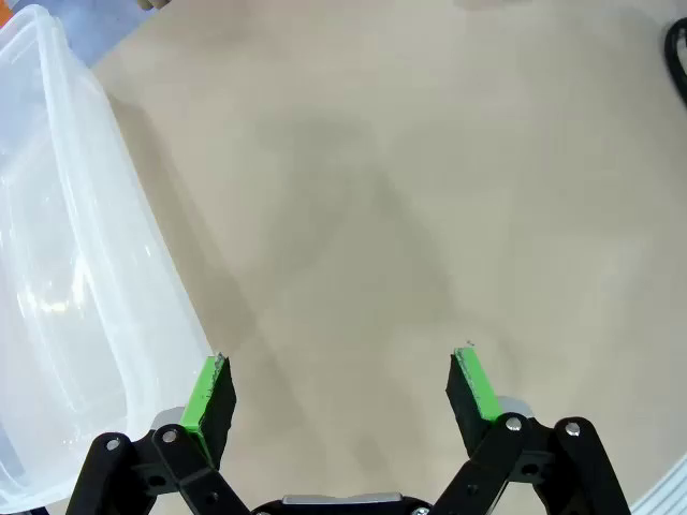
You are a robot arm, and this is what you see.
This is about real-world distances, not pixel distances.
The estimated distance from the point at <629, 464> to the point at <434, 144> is 28 centimeters.
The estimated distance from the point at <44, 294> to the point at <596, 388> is 44 centimeters.
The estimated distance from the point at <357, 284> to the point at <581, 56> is 26 centimeters.
